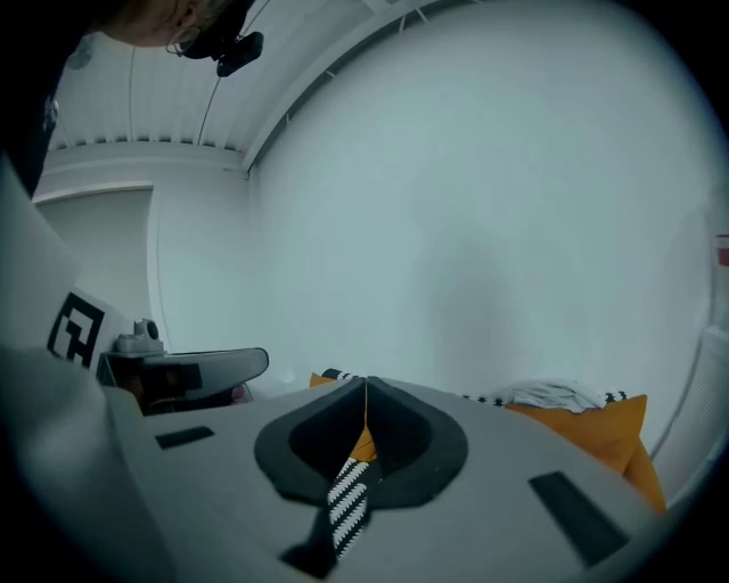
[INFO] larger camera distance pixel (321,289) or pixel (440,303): pixel (321,289)
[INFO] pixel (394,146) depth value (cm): 63.9
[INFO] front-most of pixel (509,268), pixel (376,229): pixel (509,268)
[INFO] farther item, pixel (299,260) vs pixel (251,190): pixel (251,190)
